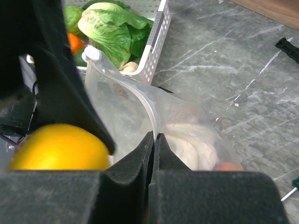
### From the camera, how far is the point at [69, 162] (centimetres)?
12.2 cm

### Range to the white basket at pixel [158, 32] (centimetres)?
39.7 cm

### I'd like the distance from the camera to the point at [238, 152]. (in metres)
0.342 m

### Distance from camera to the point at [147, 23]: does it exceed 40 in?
no

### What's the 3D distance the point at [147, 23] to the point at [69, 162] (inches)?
14.4 in

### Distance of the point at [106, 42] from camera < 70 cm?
yes

